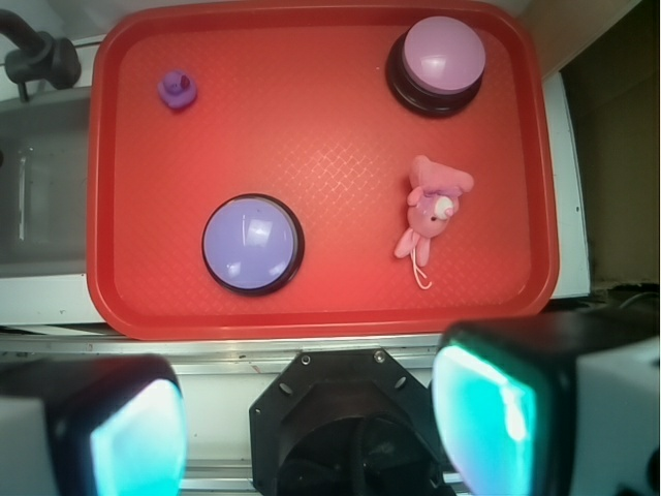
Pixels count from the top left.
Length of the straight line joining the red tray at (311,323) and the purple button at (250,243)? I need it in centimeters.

Approximately 8.3 centimeters

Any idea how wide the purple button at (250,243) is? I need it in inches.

Approximately 3.2 inches

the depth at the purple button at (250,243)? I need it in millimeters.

Approximately 272 millimeters

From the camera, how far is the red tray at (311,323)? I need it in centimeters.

Approximately 28.3 centimeters

